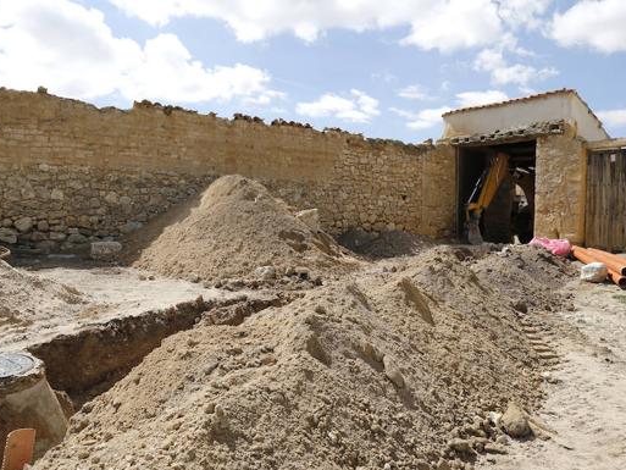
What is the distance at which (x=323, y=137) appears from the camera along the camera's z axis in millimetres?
12421

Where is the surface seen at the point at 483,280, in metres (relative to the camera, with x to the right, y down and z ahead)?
(2.69, 0.71, 8.21)

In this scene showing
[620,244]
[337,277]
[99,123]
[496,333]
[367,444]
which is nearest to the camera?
[367,444]

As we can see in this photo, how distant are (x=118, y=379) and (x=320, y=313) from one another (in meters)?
2.21

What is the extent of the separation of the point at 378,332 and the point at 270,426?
1.69 m

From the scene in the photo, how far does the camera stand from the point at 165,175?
1011 centimetres

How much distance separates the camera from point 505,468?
10.9 feet

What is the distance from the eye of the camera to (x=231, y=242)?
8.10m

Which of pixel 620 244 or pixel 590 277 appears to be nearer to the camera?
pixel 590 277

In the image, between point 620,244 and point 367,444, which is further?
point 620,244

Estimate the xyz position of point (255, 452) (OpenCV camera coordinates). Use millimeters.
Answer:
(-295, 1115, 2659)

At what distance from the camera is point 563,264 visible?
1011cm

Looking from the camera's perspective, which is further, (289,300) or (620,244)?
(620,244)

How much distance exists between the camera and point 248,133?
36.6 ft

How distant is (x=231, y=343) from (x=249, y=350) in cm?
23

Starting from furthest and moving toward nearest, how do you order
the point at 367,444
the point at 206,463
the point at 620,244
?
the point at 620,244
the point at 367,444
the point at 206,463

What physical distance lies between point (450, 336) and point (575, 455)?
63.6 inches

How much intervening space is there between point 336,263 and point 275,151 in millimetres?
4071

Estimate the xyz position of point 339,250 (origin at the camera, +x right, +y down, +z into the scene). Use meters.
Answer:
(0.50, 0.30, 9.71)

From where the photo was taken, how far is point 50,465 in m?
2.83

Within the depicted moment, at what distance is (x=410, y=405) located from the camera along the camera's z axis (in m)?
3.63

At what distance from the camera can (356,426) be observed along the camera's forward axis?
316 cm

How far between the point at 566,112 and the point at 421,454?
12.2 meters
